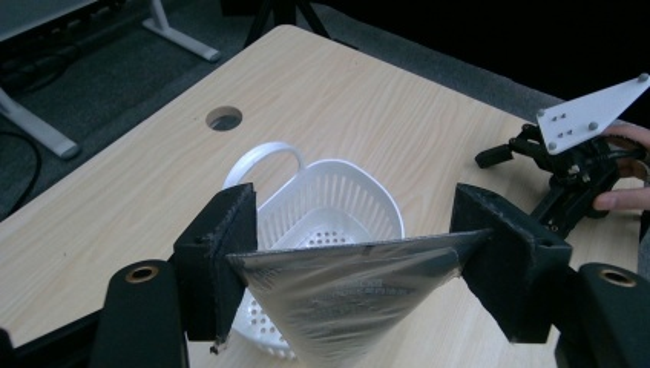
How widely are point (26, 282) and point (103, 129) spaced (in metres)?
1.149

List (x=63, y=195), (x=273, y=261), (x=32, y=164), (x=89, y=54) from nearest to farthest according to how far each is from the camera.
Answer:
(x=273, y=261) → (x=63, y=195) → (x=32, y=164) → (x=89, y=54)

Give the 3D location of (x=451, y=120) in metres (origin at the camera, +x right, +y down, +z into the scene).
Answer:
(0.182, -0.092, 0.480)

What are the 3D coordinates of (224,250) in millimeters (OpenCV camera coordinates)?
(-23, 15, 75)

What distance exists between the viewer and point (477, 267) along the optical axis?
8.7 cm

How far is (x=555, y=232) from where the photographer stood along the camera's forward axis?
0.315 meters

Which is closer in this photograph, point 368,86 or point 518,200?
point 518,200

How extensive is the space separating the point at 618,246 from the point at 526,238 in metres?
0.426

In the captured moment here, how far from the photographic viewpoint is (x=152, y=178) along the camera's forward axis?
394mm

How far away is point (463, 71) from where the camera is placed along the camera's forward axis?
1.494 meters

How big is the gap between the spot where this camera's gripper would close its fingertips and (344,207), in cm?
22.7

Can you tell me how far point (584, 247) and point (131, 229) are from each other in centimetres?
50.3

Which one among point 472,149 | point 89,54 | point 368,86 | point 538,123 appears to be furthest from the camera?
point 89,54

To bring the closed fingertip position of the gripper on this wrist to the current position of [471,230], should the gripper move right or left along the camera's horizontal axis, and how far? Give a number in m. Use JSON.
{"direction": "right", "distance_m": 0.031}

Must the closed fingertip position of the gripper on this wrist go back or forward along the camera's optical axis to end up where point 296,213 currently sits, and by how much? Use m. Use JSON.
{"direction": "forward", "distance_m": 0.208}

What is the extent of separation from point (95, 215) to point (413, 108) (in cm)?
42.9

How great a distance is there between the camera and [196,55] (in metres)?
1.547

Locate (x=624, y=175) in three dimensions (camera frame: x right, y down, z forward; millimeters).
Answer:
(339, -10, 374)

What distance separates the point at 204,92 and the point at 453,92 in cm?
37.6

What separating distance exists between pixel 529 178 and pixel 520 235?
419mm

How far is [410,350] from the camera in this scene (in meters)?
0.303

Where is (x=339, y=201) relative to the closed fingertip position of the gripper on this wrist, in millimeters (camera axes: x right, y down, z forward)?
(5, 10, 221)

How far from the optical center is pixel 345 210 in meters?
0.341

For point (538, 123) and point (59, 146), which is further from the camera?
point (59, 146)

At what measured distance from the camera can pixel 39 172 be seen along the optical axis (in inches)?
45.41

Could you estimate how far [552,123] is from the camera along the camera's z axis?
1.019 feet

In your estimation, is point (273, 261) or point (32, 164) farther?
point (32, 164)
